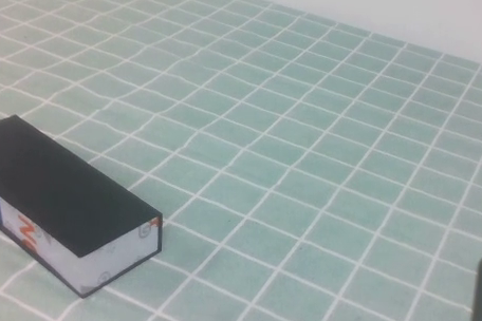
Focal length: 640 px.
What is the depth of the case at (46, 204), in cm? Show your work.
Physical size: about 7.3 cm
Edges: (15, 241), (83, 160)
Apparent size = sqrt((83 - 15)^2 + (241 - 160)^2) = 106 px
Distance from the camera = focal length * physical size / apparent size = 640 * 7.3 / 106 = 44.1 cm
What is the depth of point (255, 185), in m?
0.545
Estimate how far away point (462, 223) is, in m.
0.538
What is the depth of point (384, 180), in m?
0.574
